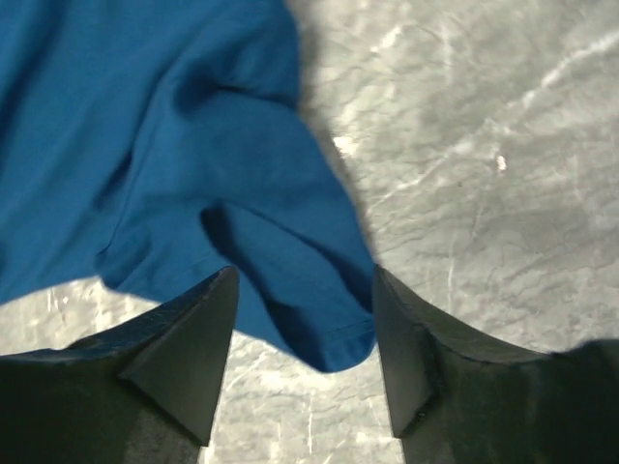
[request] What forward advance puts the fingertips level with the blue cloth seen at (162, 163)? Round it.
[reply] 9 centimeters along the approach axis.
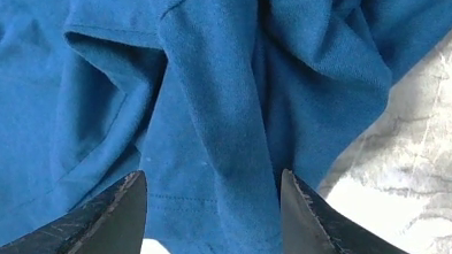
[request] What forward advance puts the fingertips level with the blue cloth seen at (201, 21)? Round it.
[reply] 4 centimeters along the approach axis.
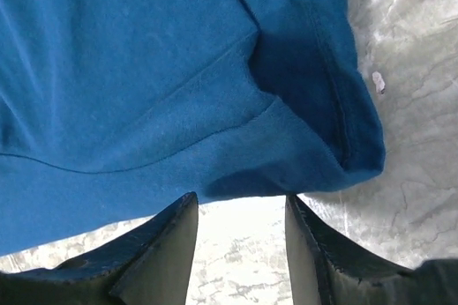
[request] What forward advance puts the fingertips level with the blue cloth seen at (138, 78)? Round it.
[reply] 6 centimeters along the approach axis.
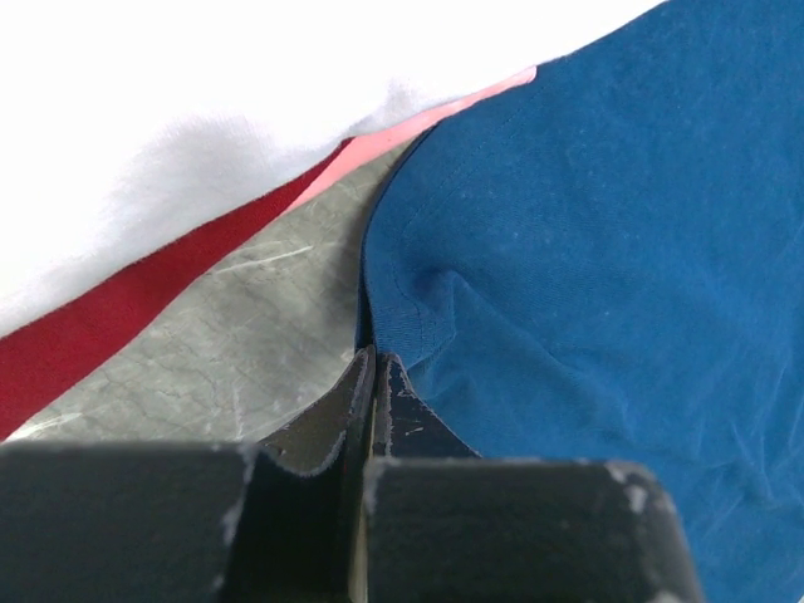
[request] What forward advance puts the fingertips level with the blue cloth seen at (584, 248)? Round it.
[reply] 10 centimeters along the approach axis.
